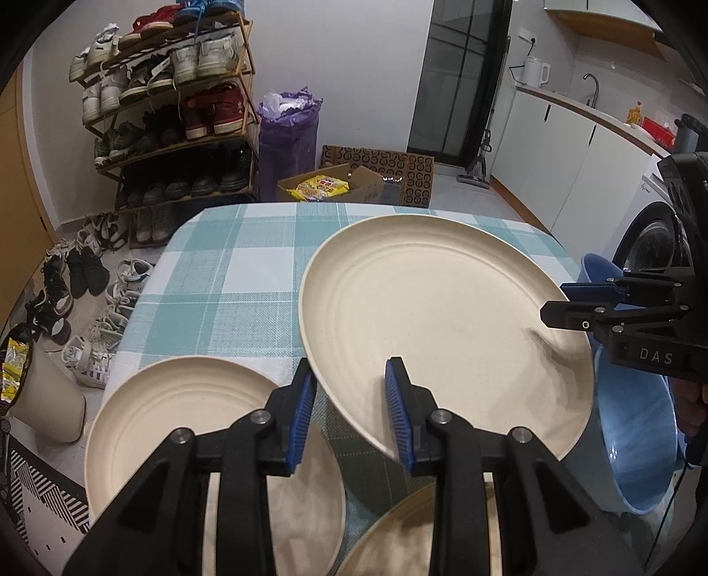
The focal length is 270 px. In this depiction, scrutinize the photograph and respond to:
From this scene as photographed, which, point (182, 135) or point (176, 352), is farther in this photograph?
point (182, 135)

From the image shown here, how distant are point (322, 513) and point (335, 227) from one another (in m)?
0.32

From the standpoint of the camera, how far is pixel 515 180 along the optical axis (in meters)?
1.52

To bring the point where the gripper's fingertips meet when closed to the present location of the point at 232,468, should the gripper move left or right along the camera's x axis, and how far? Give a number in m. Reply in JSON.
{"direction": "left", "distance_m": 0.031}

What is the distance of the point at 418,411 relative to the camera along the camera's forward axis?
84 millimetres

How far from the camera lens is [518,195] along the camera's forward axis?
4.967ft

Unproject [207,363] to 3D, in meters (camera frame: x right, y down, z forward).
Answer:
(-0.110, 0.052, 0.181)

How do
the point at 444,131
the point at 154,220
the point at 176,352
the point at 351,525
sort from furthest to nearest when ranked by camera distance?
1. the point at 444,131
2. the point at 154,220
3. the point at 176,352
4. the point at 351,525

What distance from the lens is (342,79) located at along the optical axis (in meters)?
0.80

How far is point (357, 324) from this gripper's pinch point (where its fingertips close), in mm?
30

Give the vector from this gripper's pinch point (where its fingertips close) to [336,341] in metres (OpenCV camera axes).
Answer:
(-0.008, -0.010, 0.010)

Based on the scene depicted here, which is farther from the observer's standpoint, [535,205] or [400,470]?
[535,205]

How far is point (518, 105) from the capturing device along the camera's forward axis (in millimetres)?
1281

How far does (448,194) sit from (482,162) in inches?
19.41

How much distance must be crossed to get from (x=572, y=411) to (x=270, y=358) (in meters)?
0.23

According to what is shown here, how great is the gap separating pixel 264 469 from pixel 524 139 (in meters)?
2.04

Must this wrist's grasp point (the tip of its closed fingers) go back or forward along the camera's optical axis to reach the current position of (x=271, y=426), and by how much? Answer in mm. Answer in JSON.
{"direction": "back", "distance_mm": 56}

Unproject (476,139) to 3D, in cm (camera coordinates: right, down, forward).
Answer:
(88.7, -110.2, 156.6)

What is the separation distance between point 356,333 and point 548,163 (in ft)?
5.74

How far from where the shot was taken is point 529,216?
143.4 centimetres

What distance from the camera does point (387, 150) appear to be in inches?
40.36

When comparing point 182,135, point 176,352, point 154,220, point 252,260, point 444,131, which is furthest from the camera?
point 444,131

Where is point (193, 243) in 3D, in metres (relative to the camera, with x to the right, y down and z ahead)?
(-0.210, -0.067, 0.311)

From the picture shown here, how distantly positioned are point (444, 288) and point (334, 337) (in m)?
0.09

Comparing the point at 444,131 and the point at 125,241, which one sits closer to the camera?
the point at 125,241

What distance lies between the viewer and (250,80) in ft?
2.33

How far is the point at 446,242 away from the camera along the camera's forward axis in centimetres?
21.1
